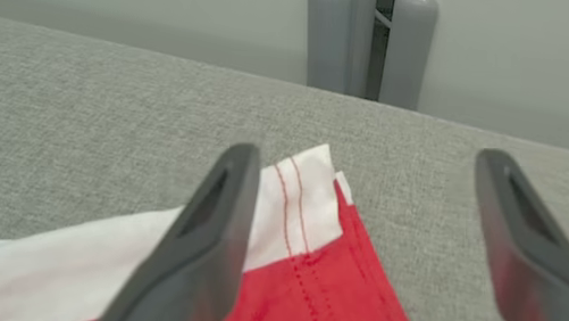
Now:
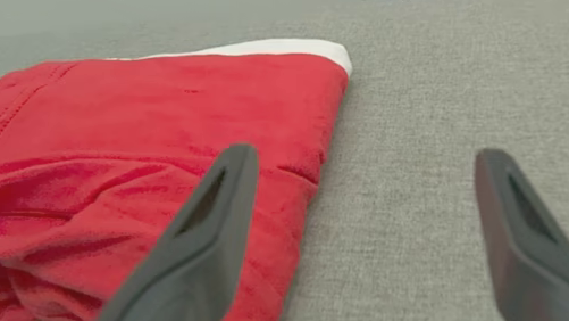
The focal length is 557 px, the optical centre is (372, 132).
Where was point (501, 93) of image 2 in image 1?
out of view
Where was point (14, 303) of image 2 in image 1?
out of view
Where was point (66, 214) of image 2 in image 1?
out of view
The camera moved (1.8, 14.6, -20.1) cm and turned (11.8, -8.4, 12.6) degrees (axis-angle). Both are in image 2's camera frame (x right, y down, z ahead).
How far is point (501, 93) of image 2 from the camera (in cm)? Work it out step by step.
In image 1: out of view, so can't triangulate
Estimated depth ≈ 26.5 cm
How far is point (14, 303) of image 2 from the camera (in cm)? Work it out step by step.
In image 1: out of view, so can't triangulate
Estimated depth ≈ 19.6 cm
